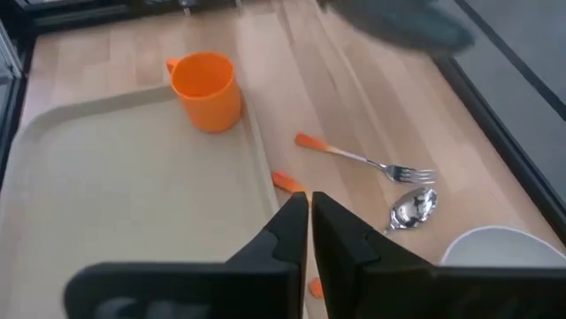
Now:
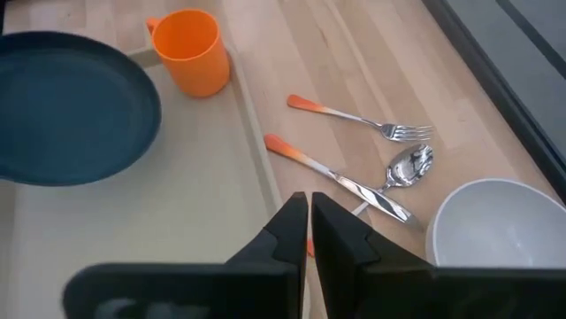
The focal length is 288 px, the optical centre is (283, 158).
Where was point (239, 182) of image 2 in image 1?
[244, 218]
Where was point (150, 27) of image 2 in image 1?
[170, 66]
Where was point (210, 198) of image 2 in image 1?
[215, 232]
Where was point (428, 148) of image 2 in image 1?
[432, 192]
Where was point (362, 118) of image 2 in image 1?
[367, 159]
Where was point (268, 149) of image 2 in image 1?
[274, 184]
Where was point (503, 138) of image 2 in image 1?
[507, 185]
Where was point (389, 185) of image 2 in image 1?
[393, 227]
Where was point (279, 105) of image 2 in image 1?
[287, 143]
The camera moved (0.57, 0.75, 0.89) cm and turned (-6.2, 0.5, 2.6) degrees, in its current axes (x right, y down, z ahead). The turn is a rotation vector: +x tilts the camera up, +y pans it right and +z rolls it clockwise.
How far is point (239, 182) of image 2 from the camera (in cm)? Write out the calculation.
Match in image 1: (244, 218)
Lens distortion: small
Without the rotation = (244, 218) rotated by (6.2, -0.5, -2.6) degrees = (244, 188)
Disparity in y = 188 - 182 = 6 px, too small to triangulate
Depth ~ 37.7 cm
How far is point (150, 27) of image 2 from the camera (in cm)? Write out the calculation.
Match in image 1: (170, 66)
Lens distortion: small
Without the rotation = (170, 66) rotated by (6.2, -0.5, -2.6) degrees = (157, 36)
Disparity in y = 36 - 27 = 9 px, too small to triangulate
Depth ~ 37.9 cm
